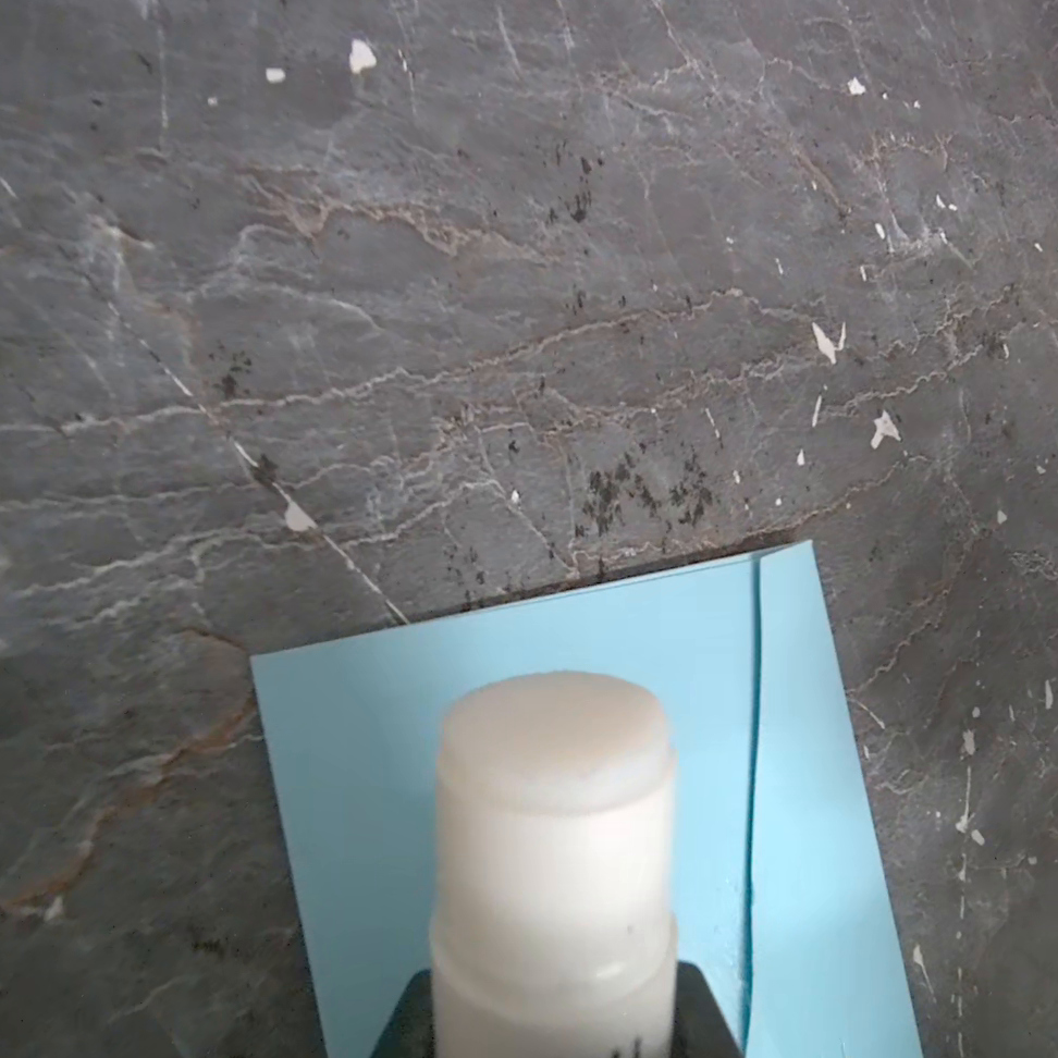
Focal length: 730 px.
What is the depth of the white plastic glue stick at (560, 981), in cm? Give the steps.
True span ≈ 2.2 cm
Edges: (433, 981), (674, 981)
Span in the image = 674 - 433 = 241 px
Distance from the camera = focal length × true span / span in the image = 730 × 2.2 / 241 = 6.7 cm
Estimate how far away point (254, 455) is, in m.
0.108
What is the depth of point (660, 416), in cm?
14.5
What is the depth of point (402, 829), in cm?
10.8
